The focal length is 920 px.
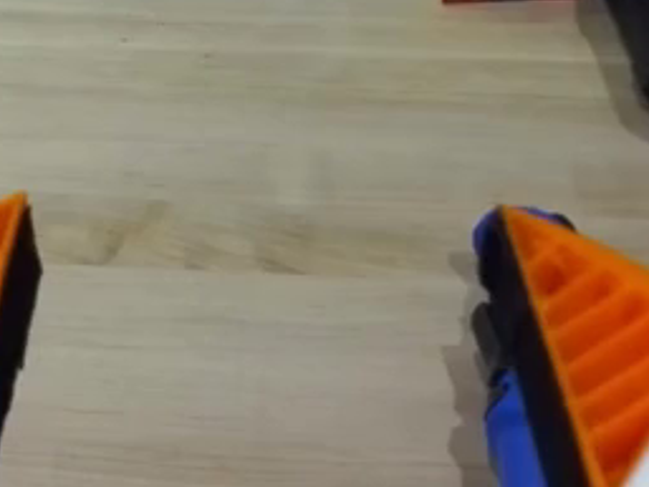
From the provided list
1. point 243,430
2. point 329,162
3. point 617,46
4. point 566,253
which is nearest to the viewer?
point 566,253

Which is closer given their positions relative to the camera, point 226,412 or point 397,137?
point 226,412

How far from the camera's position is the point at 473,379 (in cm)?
36.6

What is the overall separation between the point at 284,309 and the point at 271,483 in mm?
82

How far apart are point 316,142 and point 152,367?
0.163 metres

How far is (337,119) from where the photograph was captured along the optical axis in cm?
48.9

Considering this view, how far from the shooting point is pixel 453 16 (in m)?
0.576

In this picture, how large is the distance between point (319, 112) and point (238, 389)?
0.621 ft

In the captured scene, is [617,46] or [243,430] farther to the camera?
[617,46]

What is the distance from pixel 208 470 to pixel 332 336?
78 millimetres

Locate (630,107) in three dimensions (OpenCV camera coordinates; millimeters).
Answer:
(163, -74, 507)

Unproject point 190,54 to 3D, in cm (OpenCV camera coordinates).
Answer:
(-7.9, -11.1, 53.3)

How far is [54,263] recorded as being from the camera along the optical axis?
40.1cm

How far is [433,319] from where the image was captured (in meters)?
0.389

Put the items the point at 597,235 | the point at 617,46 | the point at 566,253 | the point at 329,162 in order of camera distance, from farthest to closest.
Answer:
1. the point at 617,46
2. the point at 329,162
3. the point at 597,235
4. the point at 566,253

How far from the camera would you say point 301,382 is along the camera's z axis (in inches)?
14.20

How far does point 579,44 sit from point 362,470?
0.328 metres

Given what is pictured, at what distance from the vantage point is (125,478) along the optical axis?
1.069ft

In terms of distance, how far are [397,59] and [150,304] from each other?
0.231 metres

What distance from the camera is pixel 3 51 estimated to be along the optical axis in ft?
1.723

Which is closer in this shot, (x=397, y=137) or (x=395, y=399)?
(x=395, y=399)

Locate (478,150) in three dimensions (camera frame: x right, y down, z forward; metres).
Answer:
(0.078, -0.048, 0.475)

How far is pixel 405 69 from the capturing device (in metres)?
0.527
